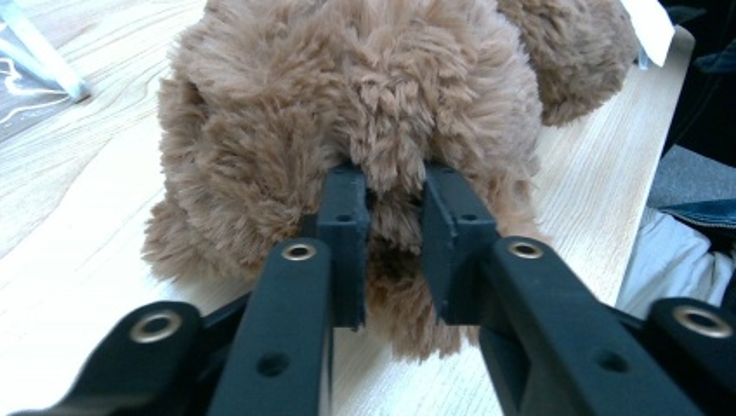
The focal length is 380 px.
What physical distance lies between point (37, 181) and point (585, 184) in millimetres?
302

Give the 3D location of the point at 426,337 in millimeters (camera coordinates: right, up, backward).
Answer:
(18, -41, -118)

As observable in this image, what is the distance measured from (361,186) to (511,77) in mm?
54

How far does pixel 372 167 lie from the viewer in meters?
0.101

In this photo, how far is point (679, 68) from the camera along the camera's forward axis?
13.44 inches

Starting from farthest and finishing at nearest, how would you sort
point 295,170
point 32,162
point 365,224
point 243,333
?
point 32,162
point 295,170
point 365,224
point 243,333

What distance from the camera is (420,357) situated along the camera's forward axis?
0.411ft

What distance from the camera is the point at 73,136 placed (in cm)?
19.7

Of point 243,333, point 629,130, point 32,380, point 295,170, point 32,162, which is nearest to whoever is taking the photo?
point 243,333

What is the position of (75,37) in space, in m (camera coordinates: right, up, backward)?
(-0.187, 0.110, -0.239)

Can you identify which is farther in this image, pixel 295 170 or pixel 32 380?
pixel 32 380

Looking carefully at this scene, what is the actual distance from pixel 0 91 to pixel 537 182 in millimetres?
310

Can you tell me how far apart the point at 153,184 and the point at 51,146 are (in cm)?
5.8

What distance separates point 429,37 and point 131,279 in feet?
0.505

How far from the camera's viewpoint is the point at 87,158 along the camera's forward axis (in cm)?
19.1

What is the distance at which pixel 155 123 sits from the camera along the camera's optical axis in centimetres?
21.0

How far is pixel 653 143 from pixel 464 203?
268mm

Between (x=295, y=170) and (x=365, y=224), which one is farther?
(x=295, y=170)

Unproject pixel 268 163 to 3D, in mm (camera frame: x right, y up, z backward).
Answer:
(-28, 13, -107)

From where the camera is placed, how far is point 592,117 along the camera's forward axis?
10.91 inches

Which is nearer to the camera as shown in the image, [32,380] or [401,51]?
[401,51]

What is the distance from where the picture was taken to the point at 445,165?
0.106 m

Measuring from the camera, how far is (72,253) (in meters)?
0.163
